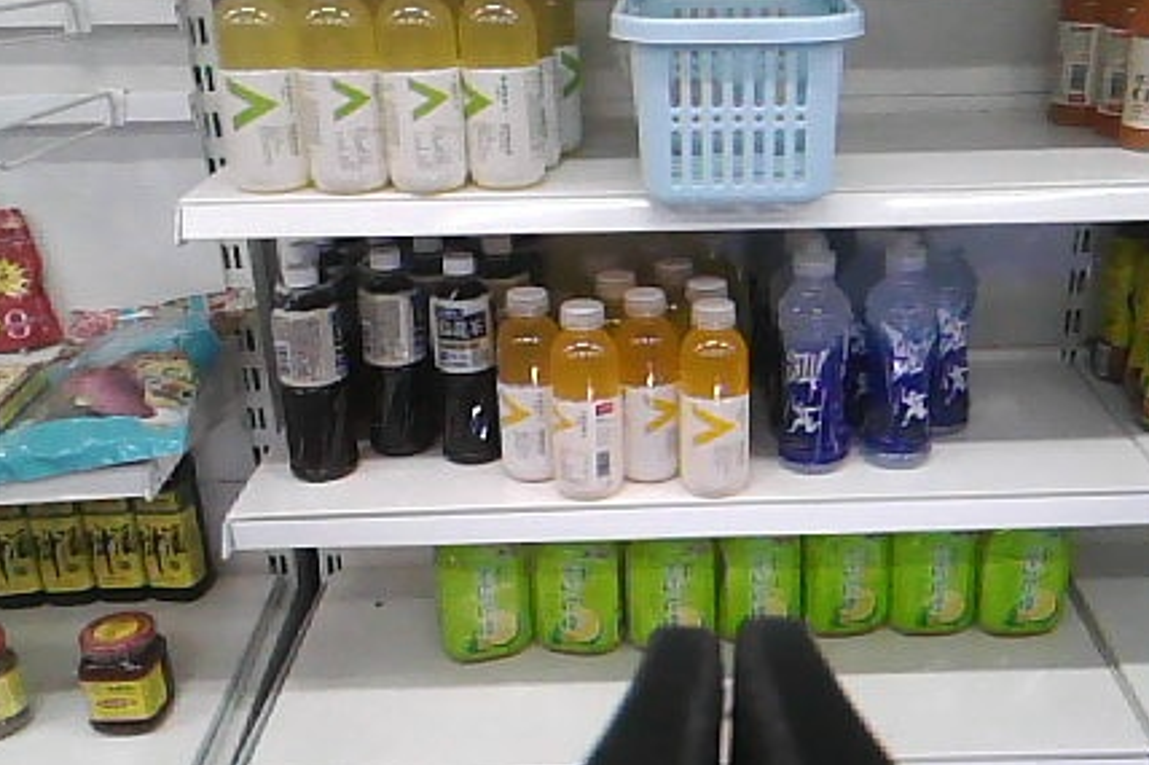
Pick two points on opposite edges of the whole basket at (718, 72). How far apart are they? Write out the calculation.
Real size ~ 16.5 cm
Edge pixels: (629, 72), (841, 72)
Apparent size = 841 - 629 = 212 px
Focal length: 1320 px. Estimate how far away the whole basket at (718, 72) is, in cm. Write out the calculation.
Depth = focal length * real size / apparent size = 1320 * 16.5 / 212 = 102.7 cm
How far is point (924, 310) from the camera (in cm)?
126.1
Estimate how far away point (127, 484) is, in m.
1.18
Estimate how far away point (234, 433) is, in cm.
154.5
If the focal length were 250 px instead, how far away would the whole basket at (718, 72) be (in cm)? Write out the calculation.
Depth = focal length * real size / apparent size = 250 * 16.5 / 212 = 19.5 cm
